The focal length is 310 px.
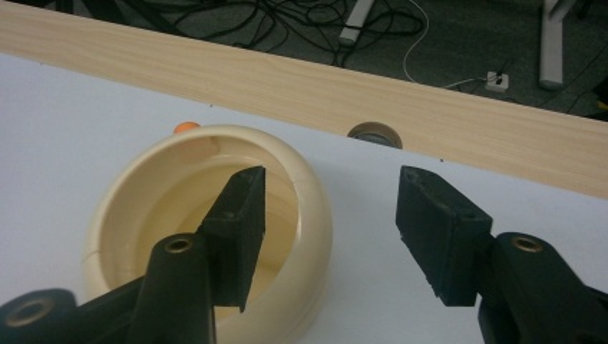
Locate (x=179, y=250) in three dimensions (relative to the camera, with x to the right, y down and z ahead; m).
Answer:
(-0.027, 0.017, 0.067)

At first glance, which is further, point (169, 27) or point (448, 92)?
point (169, 27)

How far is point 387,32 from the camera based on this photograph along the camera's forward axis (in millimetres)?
1308

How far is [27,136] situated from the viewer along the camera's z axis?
0.271 meters

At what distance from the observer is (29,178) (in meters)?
0.250

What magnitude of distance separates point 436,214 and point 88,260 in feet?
0.392

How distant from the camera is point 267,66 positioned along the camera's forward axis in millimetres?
325

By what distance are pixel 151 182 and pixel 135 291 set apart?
0.085 metres

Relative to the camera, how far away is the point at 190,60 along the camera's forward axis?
336 millimetres

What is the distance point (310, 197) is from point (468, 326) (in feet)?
0.452

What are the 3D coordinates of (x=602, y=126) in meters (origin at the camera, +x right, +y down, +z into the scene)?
(0.256, -0.039, 0.264)

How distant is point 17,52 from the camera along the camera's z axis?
35.9cm

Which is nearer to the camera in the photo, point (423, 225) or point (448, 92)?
point (423, 225)

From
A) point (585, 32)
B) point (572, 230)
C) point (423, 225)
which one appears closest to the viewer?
point (423, 225)

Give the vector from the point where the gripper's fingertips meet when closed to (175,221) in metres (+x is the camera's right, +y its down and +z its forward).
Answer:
(-0.074, 0.017, 0.047)

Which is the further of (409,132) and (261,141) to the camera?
(409,132)

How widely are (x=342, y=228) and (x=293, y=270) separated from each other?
0.111 meters

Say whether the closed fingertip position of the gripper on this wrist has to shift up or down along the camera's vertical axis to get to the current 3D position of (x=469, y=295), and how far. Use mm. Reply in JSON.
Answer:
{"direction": "down", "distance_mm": 22}

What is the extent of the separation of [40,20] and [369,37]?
3.787 feet

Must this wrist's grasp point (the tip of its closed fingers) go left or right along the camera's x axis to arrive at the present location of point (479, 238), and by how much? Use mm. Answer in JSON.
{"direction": "right", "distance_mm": 32}

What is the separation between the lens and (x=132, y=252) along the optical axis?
0.131m

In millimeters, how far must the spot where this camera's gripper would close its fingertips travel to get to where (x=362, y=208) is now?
115

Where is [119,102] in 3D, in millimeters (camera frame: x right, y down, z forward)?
(-169, -65, 286)

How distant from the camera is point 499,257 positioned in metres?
0.065

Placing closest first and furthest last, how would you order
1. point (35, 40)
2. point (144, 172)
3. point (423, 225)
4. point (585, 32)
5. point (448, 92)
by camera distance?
point (423, 225), point (144, 172), point (448, 92), point (35, 40), point (585, 32)

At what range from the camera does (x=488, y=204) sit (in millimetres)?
216
